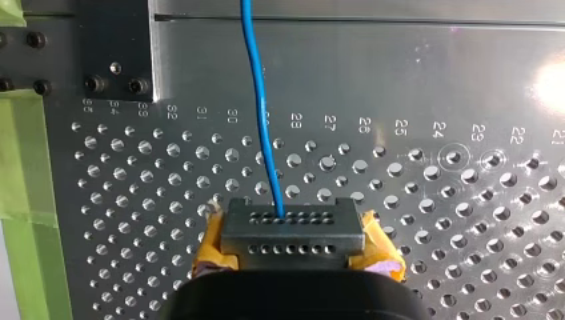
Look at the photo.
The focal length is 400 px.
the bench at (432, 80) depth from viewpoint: 21.6 centimetres
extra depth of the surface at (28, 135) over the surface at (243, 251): 16.6 centimetres
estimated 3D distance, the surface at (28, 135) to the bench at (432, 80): 26.6 centimetres
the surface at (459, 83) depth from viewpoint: 21.4 centimetres
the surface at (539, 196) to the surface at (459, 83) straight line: 7.7 centimetres
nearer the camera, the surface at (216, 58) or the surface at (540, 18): the surface at (540, 18)
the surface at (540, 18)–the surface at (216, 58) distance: 17.1 centimetres
